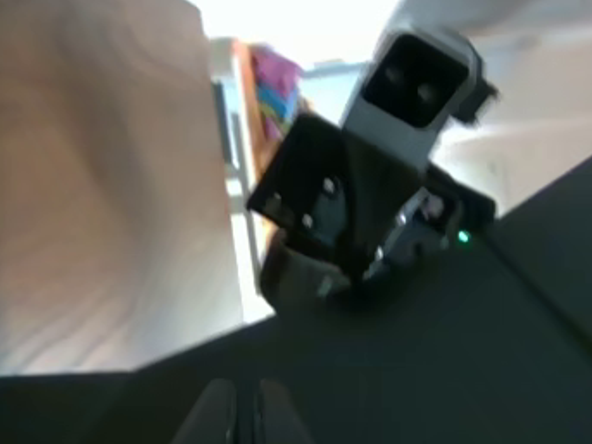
<question>Which is at a greater distance from the camera, point <130, 296> or point <235, 75>?</question>
<answer>Point <235, 75></answer>
<question>Depth reading at point <529, 154>, in m?</question>
<answer>2.841 meters</answer>
<question>How far does point <37, 415> lie from the point of view of this shot, in m?</question>
<answer>0.245 meters</answer>
<question>From where the camera stands, is point <425, 154> or point <534, 14> closer?</question>
<answer>Point <425, 154></answer>
<question>What's the range from the camera to point <163, 147>, in m?</question>
<answer>0.655 meters</answer>
<question>Calculate the distance from point <425, 154> to point <163, 147>. Measure in m.</question>
<answer>0.430 meters</answer>
<question>How far from point <534, 14> is point <130, 296>, in m?</question>
<answer>2.449 meters</answer>
